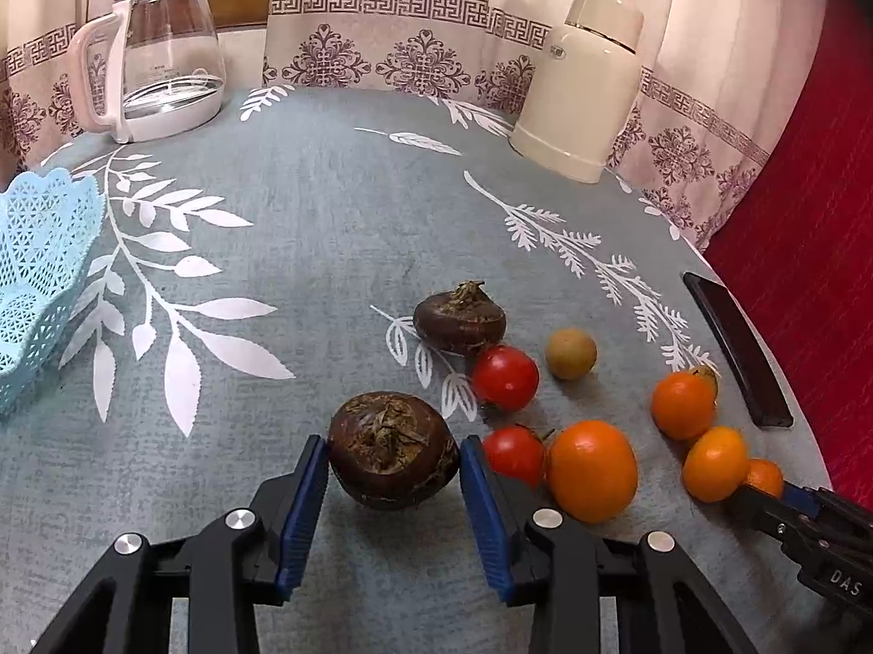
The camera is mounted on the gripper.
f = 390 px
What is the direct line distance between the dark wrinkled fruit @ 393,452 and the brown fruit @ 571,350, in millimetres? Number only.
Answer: 111
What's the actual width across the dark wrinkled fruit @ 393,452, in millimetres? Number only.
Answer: 37
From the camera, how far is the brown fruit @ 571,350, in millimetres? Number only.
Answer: 173
